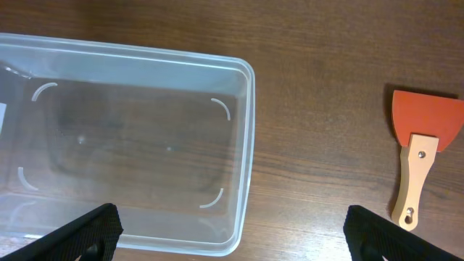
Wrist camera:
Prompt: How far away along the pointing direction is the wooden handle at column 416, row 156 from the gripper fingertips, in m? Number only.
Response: 0.192

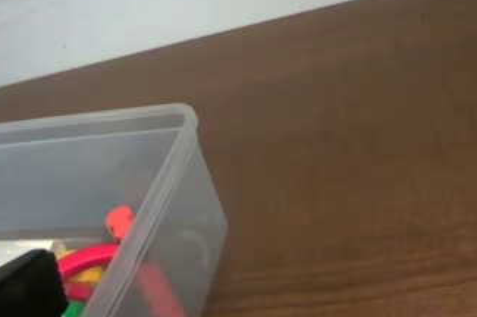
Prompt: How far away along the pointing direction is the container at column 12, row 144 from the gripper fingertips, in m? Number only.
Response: 0.221

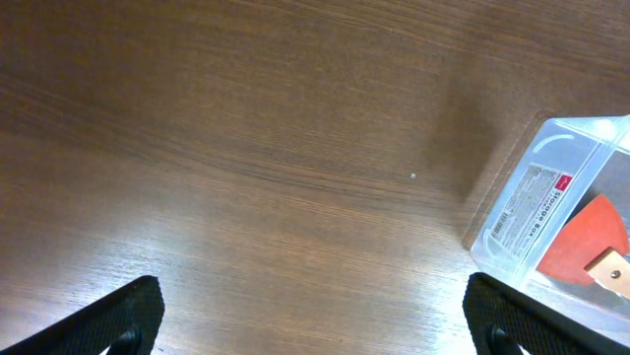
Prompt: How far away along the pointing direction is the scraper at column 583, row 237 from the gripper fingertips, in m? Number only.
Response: 0.194

